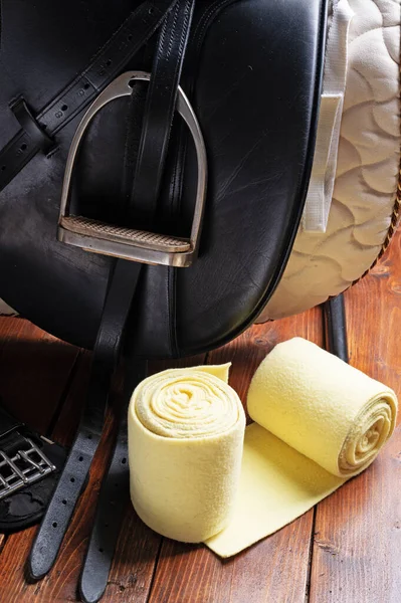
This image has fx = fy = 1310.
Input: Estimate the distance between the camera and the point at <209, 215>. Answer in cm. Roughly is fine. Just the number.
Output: 115
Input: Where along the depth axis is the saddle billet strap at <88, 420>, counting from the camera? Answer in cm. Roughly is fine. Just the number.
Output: 122
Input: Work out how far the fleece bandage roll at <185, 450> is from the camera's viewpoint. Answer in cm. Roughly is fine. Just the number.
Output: 108
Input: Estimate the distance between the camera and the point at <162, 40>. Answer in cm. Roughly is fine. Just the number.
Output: 112
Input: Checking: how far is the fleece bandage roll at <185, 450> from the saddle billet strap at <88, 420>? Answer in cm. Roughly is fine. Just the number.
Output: 17
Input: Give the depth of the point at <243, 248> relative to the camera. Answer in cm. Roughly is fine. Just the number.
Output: 114
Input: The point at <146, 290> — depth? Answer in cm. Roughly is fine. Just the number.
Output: 119
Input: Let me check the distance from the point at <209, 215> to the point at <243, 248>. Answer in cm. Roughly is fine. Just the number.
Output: 4
